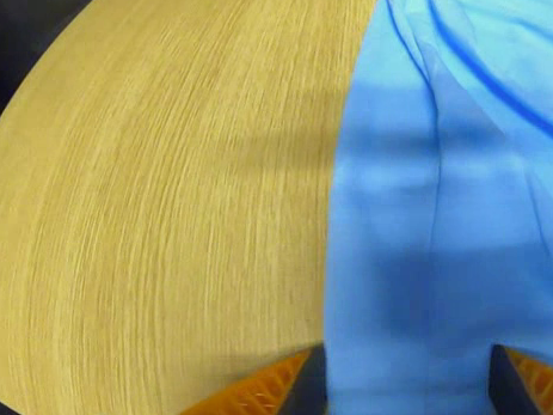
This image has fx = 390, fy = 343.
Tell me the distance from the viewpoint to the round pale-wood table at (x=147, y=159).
236mm
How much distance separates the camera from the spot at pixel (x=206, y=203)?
203mm
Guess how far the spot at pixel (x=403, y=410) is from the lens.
126mm
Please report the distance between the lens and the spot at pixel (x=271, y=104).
224mm
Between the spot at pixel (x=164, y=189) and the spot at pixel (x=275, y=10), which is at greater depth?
the spot at pixel (x=275, y=10)
